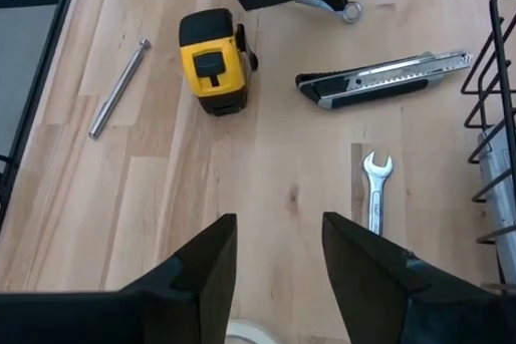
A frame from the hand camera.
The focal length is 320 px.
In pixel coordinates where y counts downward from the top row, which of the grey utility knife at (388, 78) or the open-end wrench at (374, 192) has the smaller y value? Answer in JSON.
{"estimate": "the grey utility knife"}
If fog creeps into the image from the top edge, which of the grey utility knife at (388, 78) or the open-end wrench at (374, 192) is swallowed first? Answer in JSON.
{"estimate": "the grey utility knife"}
